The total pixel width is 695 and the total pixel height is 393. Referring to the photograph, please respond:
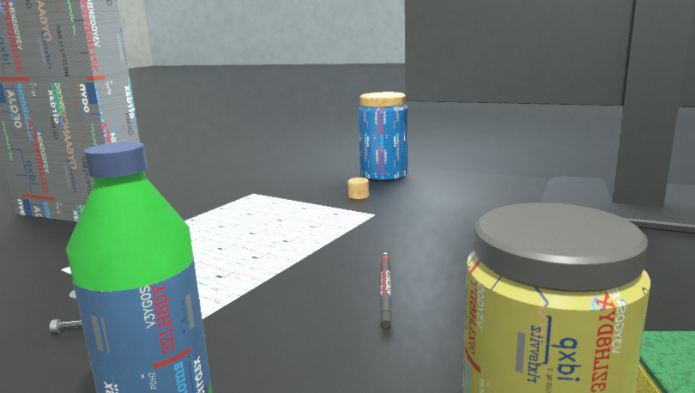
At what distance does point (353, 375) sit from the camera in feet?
1.209

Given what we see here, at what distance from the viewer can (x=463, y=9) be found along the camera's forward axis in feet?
2.286

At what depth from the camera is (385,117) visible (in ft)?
2.595

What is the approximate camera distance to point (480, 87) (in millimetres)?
717

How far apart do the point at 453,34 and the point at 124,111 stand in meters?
0.439

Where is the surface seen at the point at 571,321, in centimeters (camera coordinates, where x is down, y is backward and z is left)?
(4.9, -20.7, -8.8)

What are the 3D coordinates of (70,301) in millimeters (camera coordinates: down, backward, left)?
(97, -488, 255)

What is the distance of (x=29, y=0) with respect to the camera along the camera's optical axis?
2.033 feet

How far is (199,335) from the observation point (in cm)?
32.0

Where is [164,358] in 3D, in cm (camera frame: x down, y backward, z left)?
(9.1, -29.8, 10.3)

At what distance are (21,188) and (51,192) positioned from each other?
0.056 metres

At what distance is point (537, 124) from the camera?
4.050 feet

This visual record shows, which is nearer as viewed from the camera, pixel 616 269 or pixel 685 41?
pixel 616 269

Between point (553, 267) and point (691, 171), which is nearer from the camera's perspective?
point (553, 267)

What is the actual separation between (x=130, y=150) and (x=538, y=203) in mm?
213

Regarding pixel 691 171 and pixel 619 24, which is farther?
pixel 691 171

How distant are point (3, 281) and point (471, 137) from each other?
87.4cm

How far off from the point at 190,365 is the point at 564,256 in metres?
0.220

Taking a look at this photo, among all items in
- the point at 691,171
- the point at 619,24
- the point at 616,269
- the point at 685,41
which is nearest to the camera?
the point at 616,269

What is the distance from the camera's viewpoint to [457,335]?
410 mm

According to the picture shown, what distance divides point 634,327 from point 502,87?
53.5 cm

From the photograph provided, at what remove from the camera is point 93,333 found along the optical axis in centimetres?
29.0

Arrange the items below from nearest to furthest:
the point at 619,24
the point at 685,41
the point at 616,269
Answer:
the point at 616,269 < the point at 685,41 < the point at 619,24
